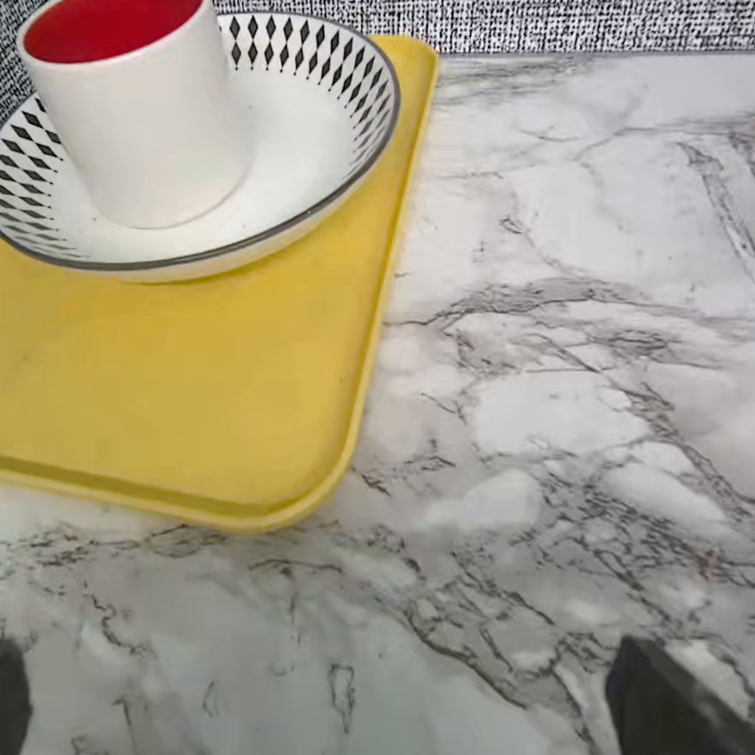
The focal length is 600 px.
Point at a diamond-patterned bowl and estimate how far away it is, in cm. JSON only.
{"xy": [314, 145], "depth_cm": 30.6}
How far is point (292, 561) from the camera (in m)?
0.190
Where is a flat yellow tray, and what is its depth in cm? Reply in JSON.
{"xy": [129, 385], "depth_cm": 23.6}
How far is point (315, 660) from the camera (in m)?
0.172
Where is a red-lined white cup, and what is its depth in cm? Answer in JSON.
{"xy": [149, 125], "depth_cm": 24.2}
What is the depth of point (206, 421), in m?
0.222
